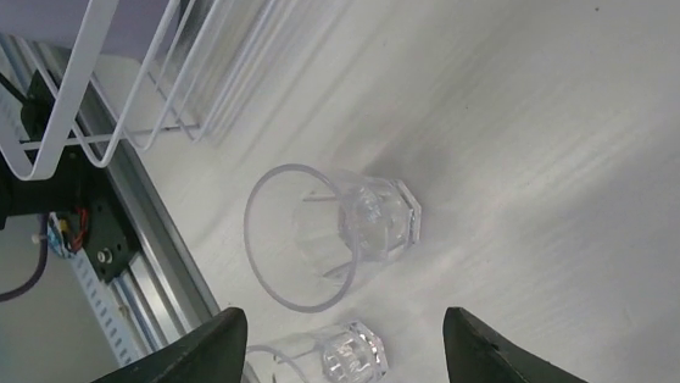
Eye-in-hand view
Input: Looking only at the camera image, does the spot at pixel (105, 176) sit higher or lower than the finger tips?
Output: higher
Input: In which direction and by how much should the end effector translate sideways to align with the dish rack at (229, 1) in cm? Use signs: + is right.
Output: -7
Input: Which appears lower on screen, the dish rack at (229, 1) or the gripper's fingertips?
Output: the gripper's fingertips
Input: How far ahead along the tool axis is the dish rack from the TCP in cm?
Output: 23
